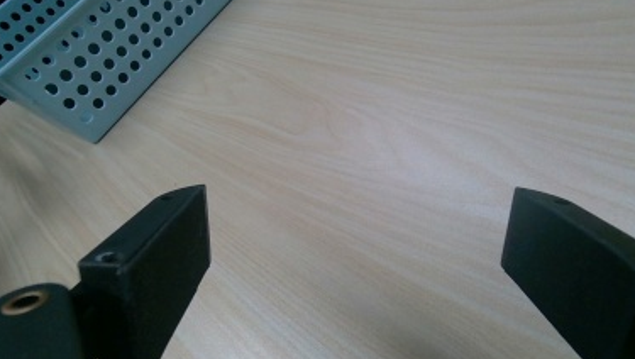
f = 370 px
**Question:** how far the surface at (x=117, y=202) from the surface at (x=303, y=358)
Tell me briefly.
**Answer:** Roughly 18.5 centimeters in a straight line.

**Question:** Which sits further from the lens, the surface at (x=117, y=202) or the surface at (x=581, y=19)? Tell me briefly.
**Answer:** The surface at (x=117, y=202), by depth.

**Question:** What's the depth to the surface at (x=190, y=292)? Tell me briefly.
**Answer:** Looks like 8.6 centimeters.

**Question:** Between the surface at (x=496, y=100) and the surface at (x=303, y=358), which is at greater depth? Tell me briefly.
**Answer:** That would be the surface at (x=496, y=100).

**Question:** I want to know how far the surface at (x=342, y=209) is from the camera. Tell me briefly.
**Answer:** About 18.4 centimeters from the camera.

**Question:** Give me the depth of the surface at (x=432, y=351). Tell me briefly.
**Answer:** 13.4 centimeters or so.

